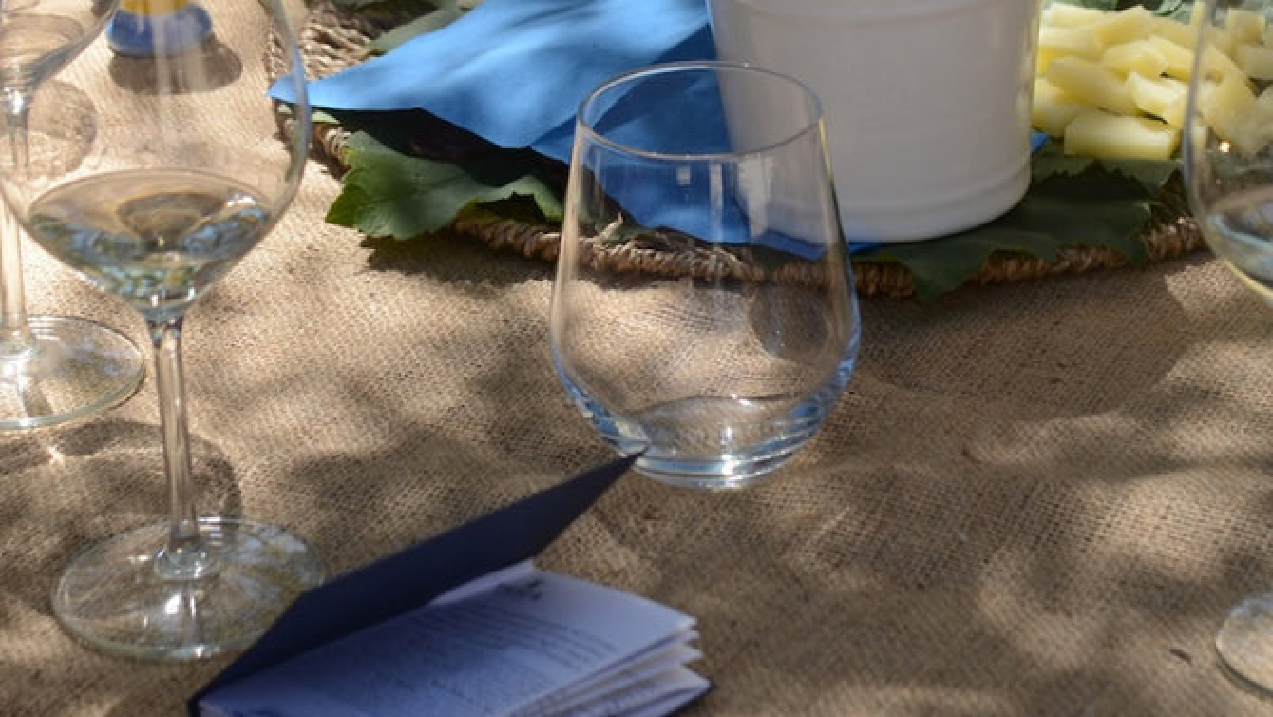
farther from lens, the folded blue napkin located at x=553, y=77 or the white paper page located at x=451, y=678: the folded blue napkin
farther from lens, the folded booklet located at x=455, y=672 or the white ceramic bucket located at x=886, y=18: the white ceramic bucket
the surface at x=65, y=38 depth: 102.6 cm
camera depth of the surface at x=848, y=67: 116.3 cm
the empty wine glass located at x=151, y=185 distance to camera: 102.4 cm
the surface at x=909, y=135 z-depth: 116.6 cm
